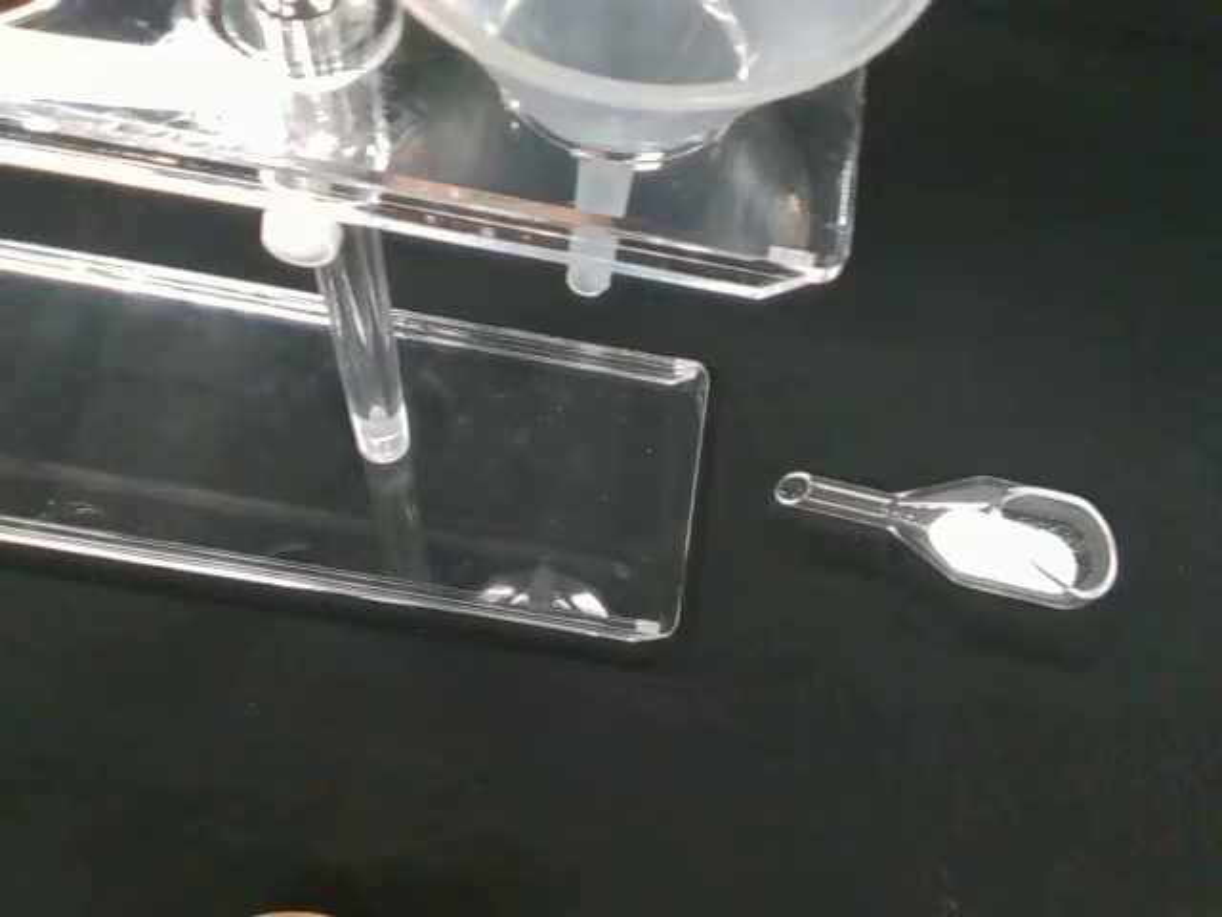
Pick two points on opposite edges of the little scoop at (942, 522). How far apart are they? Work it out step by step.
Actual span ≈ 10.7 cm
Opposite edges: (778, 483), (1118, 564)
Apparent span = √((1118 − 778)² + (564 − 483)²) = 350 px
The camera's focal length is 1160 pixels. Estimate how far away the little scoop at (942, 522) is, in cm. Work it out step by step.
Depth = focal length × actual span / apparent span = 1160 × 10.7 / 350 = 35.5 cm
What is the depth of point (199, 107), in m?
0.194
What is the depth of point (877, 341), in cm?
40.6
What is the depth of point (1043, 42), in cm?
47.3
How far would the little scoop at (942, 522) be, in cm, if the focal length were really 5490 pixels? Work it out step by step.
Depth = focal length × actual span / apparent span = 5490 × 10.7 / 350 = 167.8 cm
